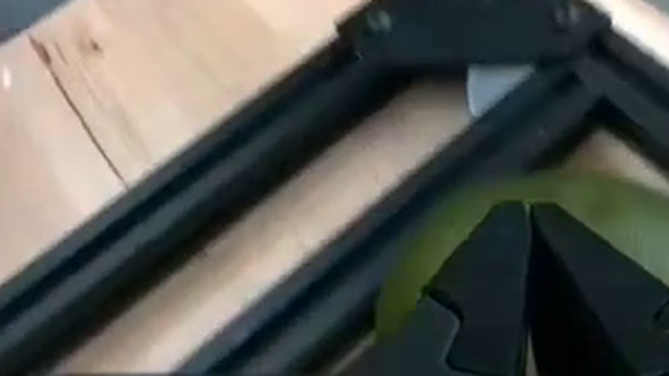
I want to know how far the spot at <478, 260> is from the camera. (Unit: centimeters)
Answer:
8.2 cm
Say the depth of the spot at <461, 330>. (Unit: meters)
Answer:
0.067 m
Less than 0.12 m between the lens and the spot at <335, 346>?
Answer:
no
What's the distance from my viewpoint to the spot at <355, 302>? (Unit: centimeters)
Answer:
18.6 cm
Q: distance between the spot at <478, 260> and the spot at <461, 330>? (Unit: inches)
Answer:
0.7 in
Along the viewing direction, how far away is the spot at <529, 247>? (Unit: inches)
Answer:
3.4 in
